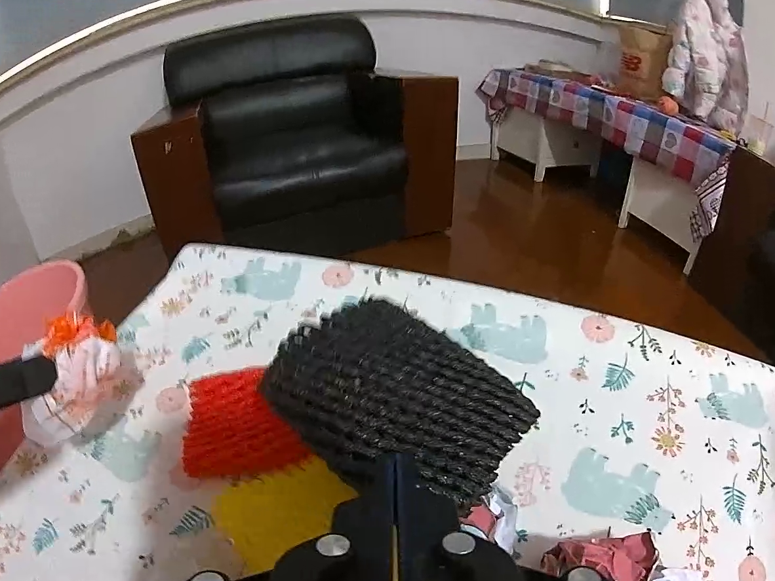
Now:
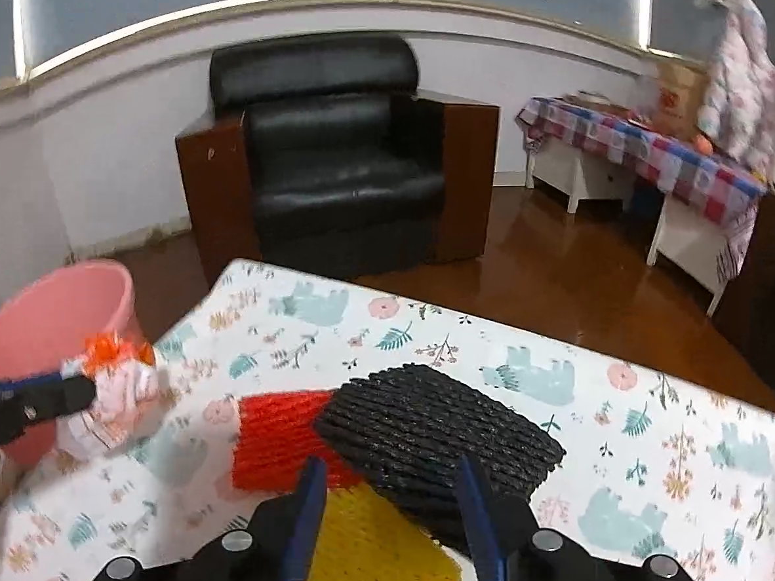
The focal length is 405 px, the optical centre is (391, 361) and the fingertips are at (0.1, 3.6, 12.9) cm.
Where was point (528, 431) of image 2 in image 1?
[499, 390]
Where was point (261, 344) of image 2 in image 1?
[213, 326]
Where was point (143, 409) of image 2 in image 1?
[103, 388]
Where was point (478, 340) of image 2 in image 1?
[439, 301]
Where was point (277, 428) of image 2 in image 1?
[228, 409]
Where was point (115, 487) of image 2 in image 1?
[73, 487]
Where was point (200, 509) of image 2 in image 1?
[156, 503]
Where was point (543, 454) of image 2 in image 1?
[516, 415]
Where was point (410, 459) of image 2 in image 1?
[366, 432]
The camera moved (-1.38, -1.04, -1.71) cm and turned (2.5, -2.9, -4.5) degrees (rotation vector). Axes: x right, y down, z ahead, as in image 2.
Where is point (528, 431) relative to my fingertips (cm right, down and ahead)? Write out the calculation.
Same point in image 1: (499, 390)
Lens distortion: too large to triangulate
Depth by eye ≈ 17.3 cm
Right of the camera ≈ 6.2 cm
Down from the camera ≈ 3.2 cm
From the fingertips = (right, down, depth) - fingertips = (6.2, 3.2, 17.3) - (0.1, 3.6, 12.9) = (6.1, -0.4, 4.4) cm
Between the fingers? no
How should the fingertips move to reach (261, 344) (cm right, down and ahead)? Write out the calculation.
Same point in image 1: (213, 326)
Lens distortion: too large to triangulate
Depth by eye ≈ 29.5 cm
Right of the camera ≈ -9.8 cm
Down from the camera ≈ -1.3 cm
From the fingertips = (right, down, depth) - fingertips = (-9.8, -1.3, 29.5) - (0.1, 3.6, 12.9) = (-9.9, -4.9, 16.6) cm
Between the fingers? no
